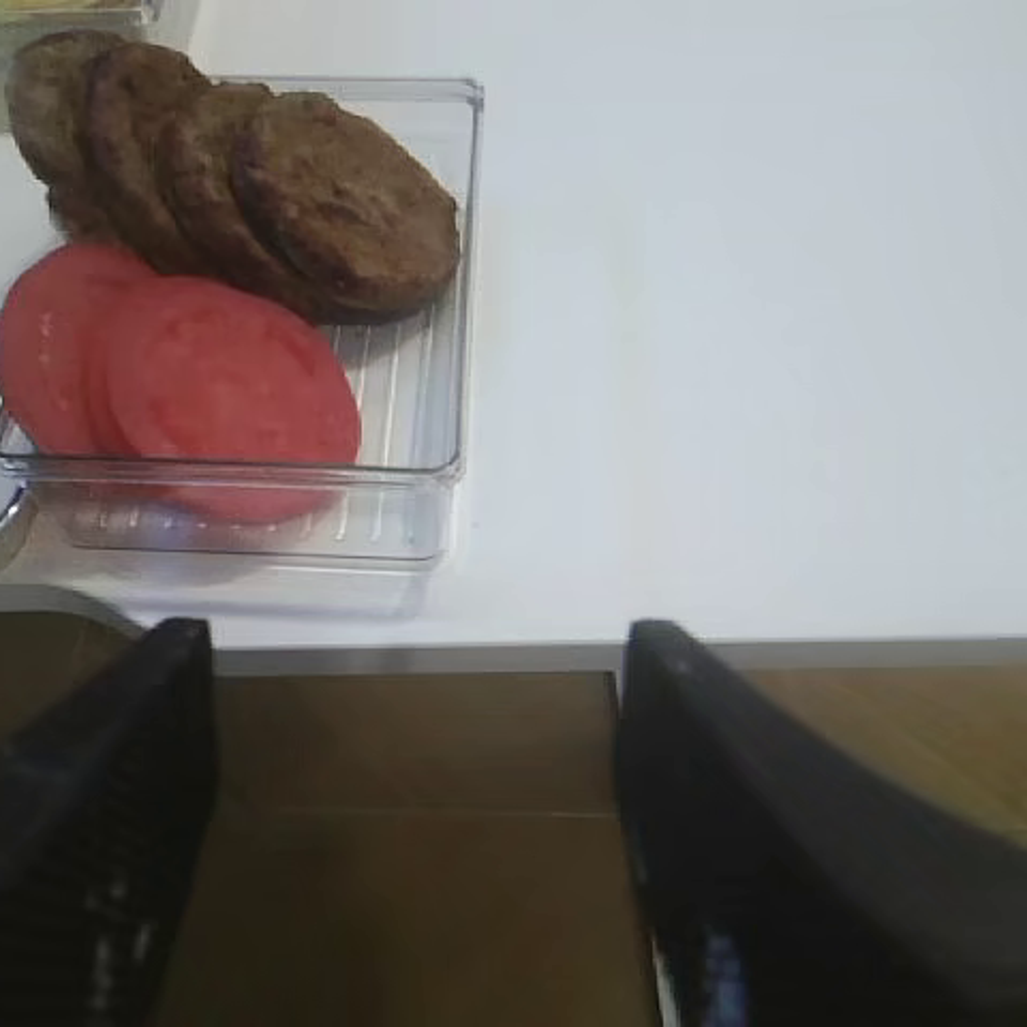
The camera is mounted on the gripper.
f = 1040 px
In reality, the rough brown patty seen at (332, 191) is 8.8 centimetres wide.
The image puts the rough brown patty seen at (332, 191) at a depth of 37.0 centimetres.
